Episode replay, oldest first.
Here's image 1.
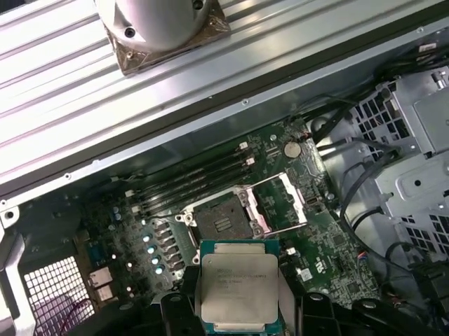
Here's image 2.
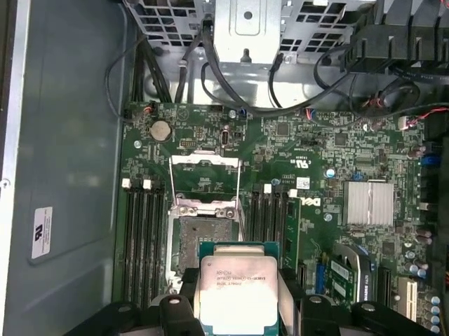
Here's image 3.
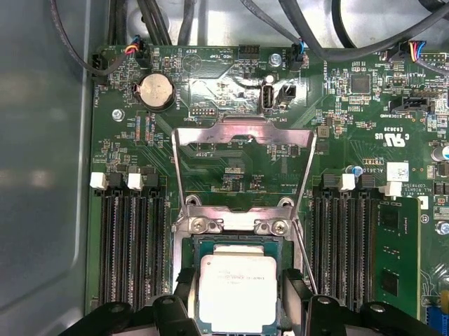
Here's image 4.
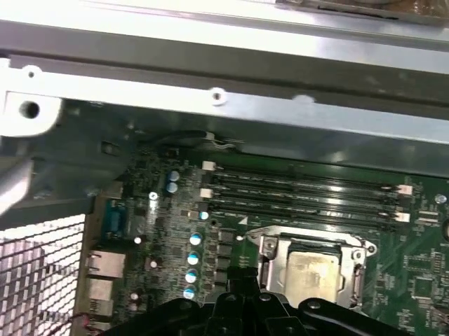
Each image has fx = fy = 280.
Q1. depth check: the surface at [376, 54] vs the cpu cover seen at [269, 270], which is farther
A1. surface at [376, 54]

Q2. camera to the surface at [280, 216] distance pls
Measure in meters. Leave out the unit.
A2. 0.218

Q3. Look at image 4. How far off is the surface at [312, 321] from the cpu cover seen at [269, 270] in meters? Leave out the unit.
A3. 0.112

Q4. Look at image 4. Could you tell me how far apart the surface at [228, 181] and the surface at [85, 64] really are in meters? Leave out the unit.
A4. 0.154

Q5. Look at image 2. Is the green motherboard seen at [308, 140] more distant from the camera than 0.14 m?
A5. yes

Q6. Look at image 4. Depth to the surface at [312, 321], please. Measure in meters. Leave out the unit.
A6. 0.102

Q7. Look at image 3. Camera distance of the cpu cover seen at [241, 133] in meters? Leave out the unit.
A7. 0.165

